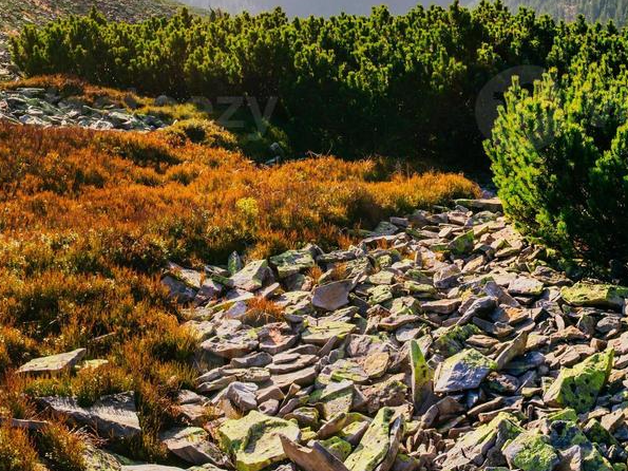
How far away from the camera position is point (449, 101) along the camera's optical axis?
52.9 ft

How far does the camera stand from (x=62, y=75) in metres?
21.3

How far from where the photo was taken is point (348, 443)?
268 inches

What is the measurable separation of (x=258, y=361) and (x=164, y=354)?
0.90 m

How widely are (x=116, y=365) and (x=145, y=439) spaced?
48.2 inches

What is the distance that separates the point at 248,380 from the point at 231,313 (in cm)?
168

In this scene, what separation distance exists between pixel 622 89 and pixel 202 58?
40.4 feet

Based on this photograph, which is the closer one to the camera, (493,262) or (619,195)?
(619,195)

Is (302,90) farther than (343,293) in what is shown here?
Yes

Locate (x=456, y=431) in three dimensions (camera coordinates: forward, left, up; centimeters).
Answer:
(701, -121, -160)

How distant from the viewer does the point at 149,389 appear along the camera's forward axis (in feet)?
25.4

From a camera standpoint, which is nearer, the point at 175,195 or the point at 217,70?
the point at 175,195

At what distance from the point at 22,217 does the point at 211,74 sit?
921 cm

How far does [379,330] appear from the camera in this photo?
9.00m

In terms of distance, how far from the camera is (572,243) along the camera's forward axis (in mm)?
9428

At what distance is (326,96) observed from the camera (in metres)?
17.3

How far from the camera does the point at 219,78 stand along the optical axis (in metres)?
20.2

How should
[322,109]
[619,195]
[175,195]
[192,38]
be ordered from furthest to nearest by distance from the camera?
[192,38] > [322,109] > [175,195] > [619,195]

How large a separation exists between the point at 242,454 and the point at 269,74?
13.8 metres

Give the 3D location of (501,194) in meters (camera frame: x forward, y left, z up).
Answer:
(10.95, -2.53, 0.55)

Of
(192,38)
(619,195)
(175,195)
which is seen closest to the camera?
(619,195)

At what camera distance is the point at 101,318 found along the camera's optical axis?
9.15m

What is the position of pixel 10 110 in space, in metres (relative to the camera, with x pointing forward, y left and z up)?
(18.11, 6.05, 2.63)
